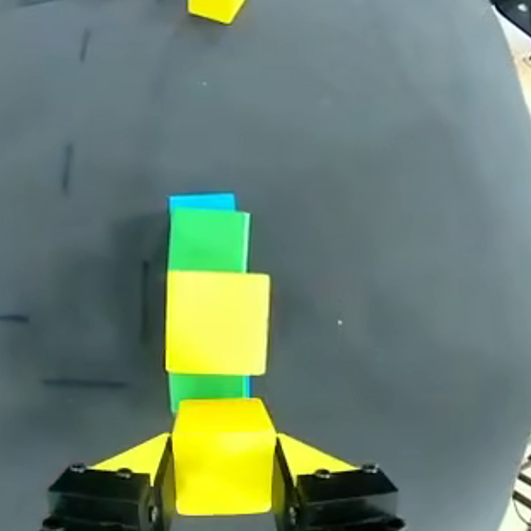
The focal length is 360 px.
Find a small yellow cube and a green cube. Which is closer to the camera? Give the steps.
Small yellow cube: pixel (224, 436), depth ≈ 10.0 cm
Green cube: pixel (209, 239), depth ≈ 13.4 cm
Comparison: 10.0 < 13.4
Closer to the camera: small yellow cube
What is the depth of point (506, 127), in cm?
21.0
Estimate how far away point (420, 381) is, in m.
0.209
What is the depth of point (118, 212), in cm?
18.7
